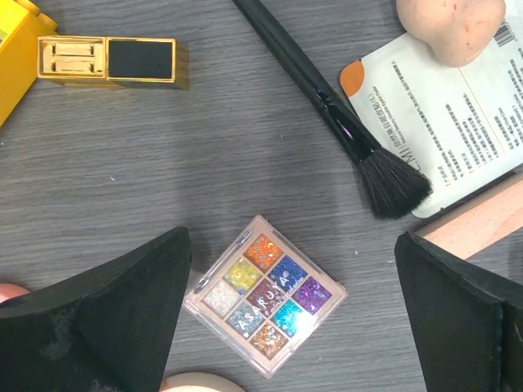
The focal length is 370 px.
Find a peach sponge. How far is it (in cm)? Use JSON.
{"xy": [451, 18], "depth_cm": 17.9}
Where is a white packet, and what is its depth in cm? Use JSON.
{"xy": [478, 90], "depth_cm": 20.8}
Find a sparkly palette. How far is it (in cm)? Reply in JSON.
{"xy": [265, 294], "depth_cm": 21.2}
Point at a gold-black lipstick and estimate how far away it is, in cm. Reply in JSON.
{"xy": [108, 60], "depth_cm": 19.1}
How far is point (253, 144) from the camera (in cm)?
21.5
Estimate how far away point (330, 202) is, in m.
0.22
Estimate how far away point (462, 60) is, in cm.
19.5
